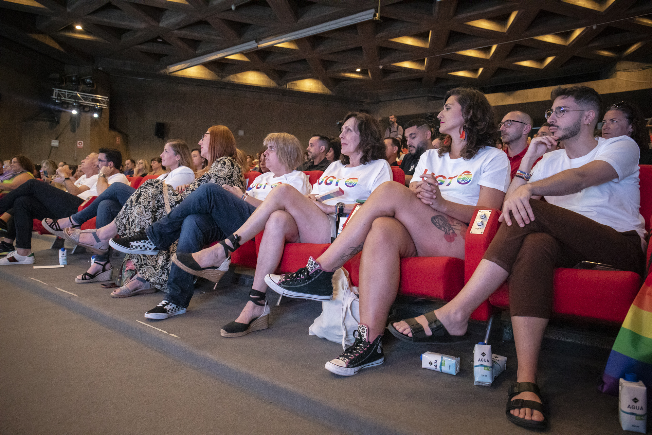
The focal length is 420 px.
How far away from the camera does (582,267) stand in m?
1.39

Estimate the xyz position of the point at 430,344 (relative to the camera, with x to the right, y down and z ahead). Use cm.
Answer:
(40, 49, 162)

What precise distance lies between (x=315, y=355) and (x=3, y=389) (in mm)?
1023

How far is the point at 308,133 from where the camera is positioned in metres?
11.1

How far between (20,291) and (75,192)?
1.66 m

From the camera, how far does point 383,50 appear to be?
27.5ft

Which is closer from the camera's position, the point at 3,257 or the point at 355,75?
the point at 3,257

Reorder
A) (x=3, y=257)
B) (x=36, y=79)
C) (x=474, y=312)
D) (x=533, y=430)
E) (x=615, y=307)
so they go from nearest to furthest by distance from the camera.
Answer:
(x=533, y=430), (x=615, y=307), (x=474, y=312), (x=3, y=257), (x=36, y=79)

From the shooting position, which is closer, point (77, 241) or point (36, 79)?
point (77, 241)

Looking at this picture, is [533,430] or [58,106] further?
[58,106]

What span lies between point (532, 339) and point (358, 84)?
9801 millimetres

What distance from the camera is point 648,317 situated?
109 cm

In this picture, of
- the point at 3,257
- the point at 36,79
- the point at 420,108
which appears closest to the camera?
the point at 3,257

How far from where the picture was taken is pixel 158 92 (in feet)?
33.1

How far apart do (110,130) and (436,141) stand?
957cm

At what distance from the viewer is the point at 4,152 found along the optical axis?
8.42m

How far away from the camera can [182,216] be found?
7.15ft

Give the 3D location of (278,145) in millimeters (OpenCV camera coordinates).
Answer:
(-282, -431, 2520)

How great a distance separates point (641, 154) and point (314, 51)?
6661 mm

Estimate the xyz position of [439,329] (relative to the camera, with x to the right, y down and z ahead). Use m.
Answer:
(0.36, 0.36, 1.34)

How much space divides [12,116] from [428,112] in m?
9.10

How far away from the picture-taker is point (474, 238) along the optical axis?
1.47m

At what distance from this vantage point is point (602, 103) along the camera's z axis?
5.39 feet
